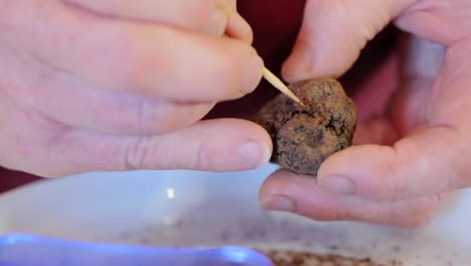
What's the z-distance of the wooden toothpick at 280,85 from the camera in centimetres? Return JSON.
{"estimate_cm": 28.9}
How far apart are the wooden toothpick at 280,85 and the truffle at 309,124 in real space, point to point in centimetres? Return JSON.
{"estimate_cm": 1.9}
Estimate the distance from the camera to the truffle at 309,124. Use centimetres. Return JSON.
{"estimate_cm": 30.1}
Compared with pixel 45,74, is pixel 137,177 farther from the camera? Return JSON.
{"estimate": true}
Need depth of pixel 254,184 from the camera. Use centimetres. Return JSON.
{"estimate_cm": 34.3}
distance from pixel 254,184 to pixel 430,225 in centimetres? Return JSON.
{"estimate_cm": 6.4}
